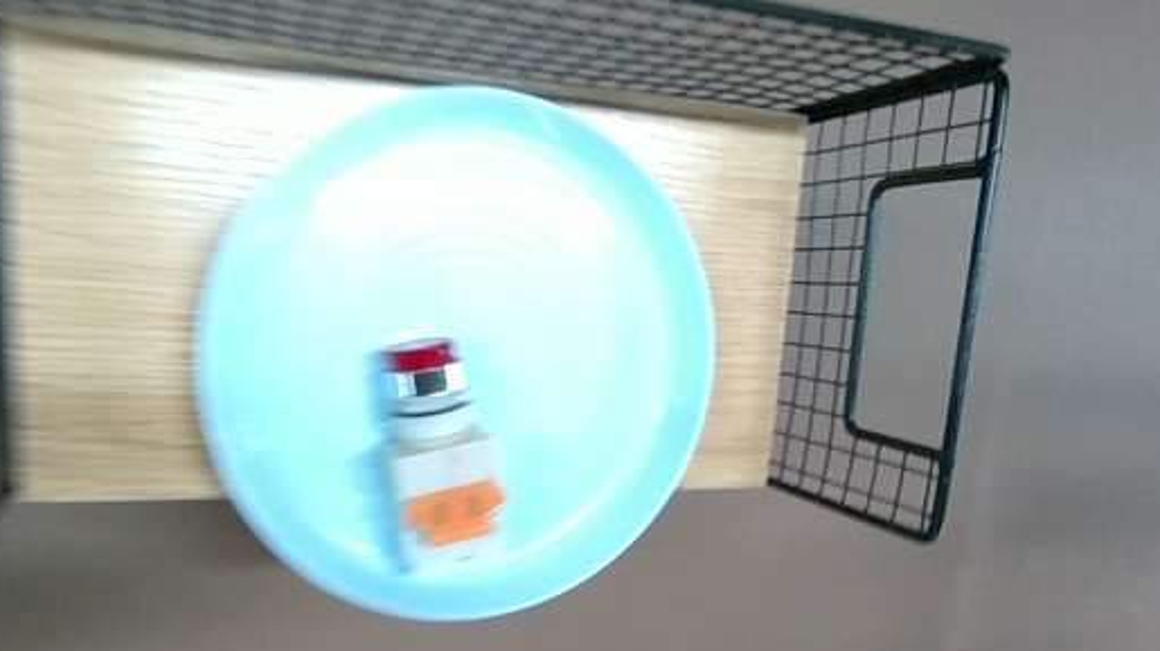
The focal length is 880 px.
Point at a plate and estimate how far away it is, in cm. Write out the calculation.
Pixel: (474, 217)
Edge pixels: (248, 523), (661, 192)
Size in pixels = √((661 − 248)² + (523 − 192)²) = 529 px
Real size ≈ 18.3 cm
Distance from the camera = focal length × real size ÷ size in pixels = 880 × 18.3 ÷ 529 = 30.4 cm
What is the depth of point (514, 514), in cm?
32.8
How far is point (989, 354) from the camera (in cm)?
59.4
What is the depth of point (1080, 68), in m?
0.570
